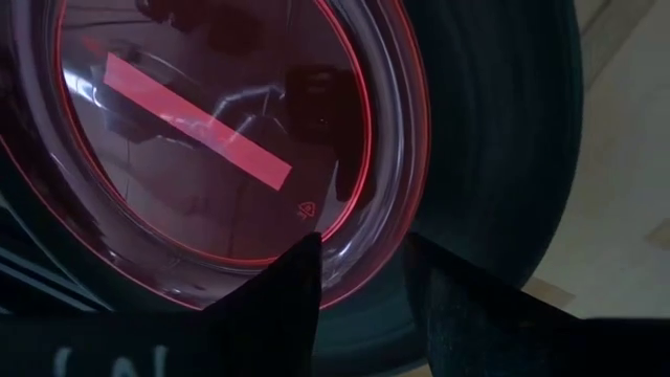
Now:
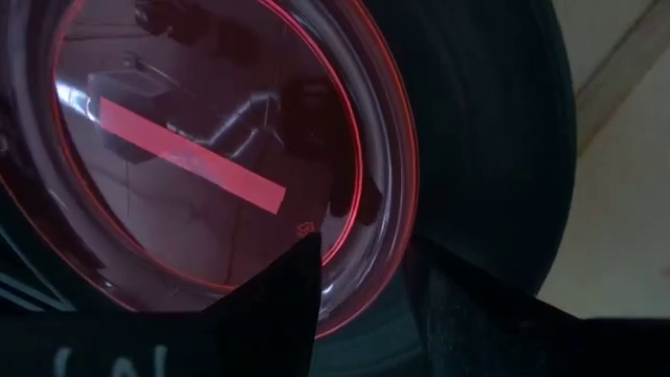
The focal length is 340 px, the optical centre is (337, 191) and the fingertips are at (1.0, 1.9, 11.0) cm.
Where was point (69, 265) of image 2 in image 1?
[69, 231]
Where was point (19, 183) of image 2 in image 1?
[22, 149]
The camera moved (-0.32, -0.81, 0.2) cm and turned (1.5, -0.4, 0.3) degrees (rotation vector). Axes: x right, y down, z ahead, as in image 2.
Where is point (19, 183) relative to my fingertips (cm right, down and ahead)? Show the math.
Match in image 1: (22, 149)
Lens distortion: too large to triangulate
Estimated depth ≈ 13.8 cm
Right of the camera ≈ -13.1 cm
Down from the camera ≈ -0.3 cm
From the fingertips = (right, down, depth) - fingertips = (-13.1, -0.3, 13.8) - (1.0, 1.9, 11.0) = (-14.1, -2.2, 2.8) cm
Between the fingers? no
